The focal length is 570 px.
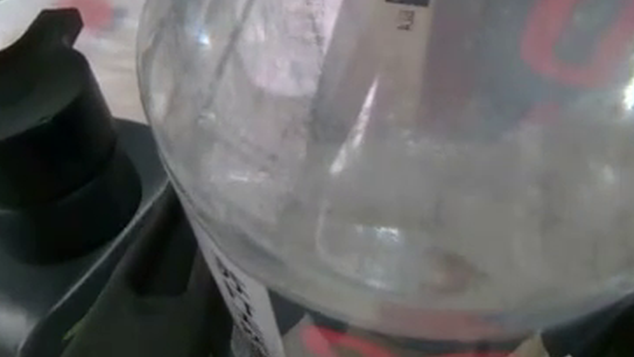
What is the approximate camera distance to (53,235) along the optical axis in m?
0.120

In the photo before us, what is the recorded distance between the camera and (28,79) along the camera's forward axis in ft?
0.372

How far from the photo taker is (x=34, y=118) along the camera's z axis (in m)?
0.107

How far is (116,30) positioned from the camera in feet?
0.804

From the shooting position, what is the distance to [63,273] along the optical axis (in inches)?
4.83

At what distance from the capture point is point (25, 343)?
0.118 m

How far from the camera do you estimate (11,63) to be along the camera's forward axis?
11.7cm

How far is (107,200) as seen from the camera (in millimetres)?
123
